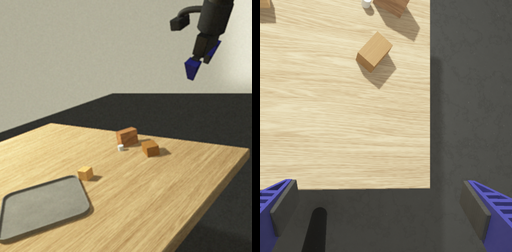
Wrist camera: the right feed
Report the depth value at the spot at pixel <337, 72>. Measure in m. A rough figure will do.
0.37m
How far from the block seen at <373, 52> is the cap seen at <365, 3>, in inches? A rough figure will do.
5in
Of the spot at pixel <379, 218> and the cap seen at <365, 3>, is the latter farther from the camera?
no
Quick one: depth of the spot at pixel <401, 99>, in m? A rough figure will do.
0.41m
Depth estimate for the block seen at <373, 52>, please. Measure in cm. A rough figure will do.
36cm
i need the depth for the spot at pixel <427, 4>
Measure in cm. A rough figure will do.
45cm
